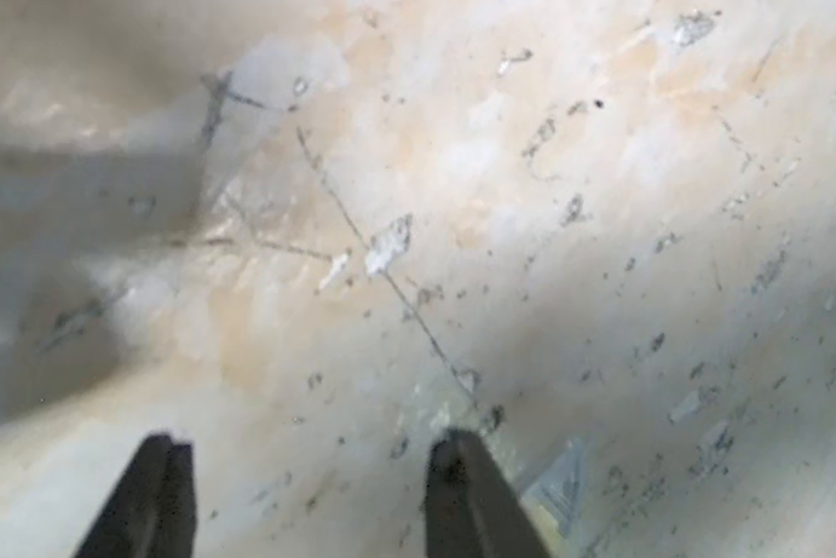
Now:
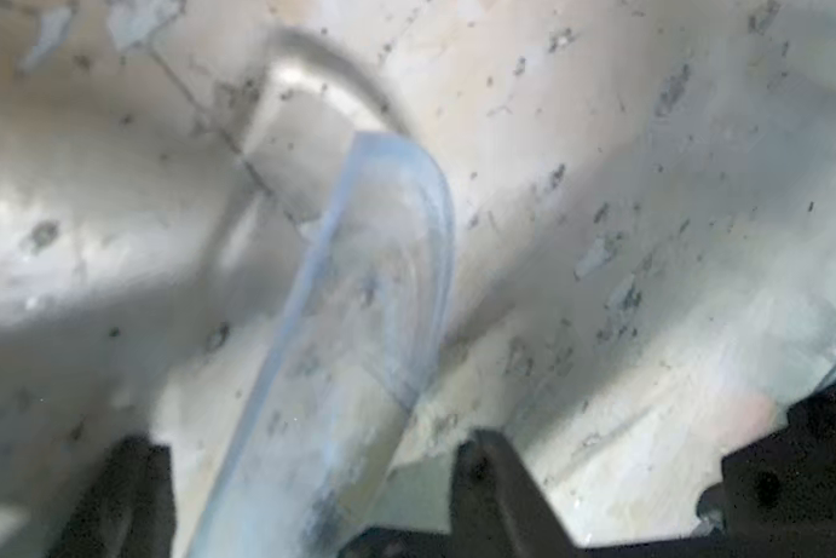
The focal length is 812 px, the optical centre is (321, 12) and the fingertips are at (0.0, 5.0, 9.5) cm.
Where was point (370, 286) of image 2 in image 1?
[498, 419]
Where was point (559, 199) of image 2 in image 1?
[658, 359]
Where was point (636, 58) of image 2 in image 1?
[734, 250]
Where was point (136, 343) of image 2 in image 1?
[352, 447]
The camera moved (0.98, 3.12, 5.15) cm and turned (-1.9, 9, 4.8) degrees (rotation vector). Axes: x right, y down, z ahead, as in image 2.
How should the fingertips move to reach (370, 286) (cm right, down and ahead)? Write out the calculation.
Same point in image 1: (498, 419)
Lens distortion: small, but non-square pixels can throw off triangulation
Depth ≈ 11.8 cm
Right of the camera ≈ 0.7 cm
Down from the camera ≈ 3.7 cm
From the fingertips = (right, down, depth) − fingertips = (0.7, 3.7, 11.8) − (0.0, 5.0, 9.5) = (0.7, -1.3, 2.3) cm
Between the fingers? no
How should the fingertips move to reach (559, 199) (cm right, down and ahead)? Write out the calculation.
Same point in image 1: (658, 359)
Lens distortion: small, but non-square pixels can throw off triangulation
Depth ≈ 15.5 cm
Right of the camera ≈ 4.6 cm
Down from the camera ≈ 3.3 cm
From the fingertips = (right, down, depth) − fingertips = (4.6, 3.3, 15.5) − (0.0, 5.0, 9.5) = (4.6, -1.7, 6.0) cm
Between the fingers? no
